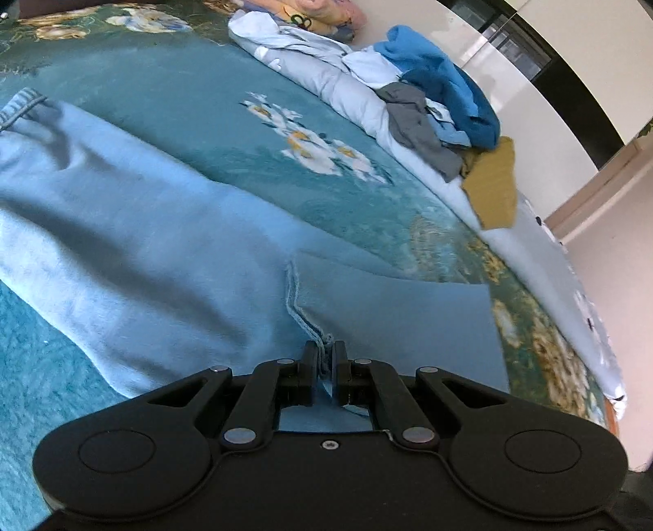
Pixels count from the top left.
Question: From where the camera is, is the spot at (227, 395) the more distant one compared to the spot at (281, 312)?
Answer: no

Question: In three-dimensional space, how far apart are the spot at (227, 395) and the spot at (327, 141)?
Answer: roughly 38.4 centimeters

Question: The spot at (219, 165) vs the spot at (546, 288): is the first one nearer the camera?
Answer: yes

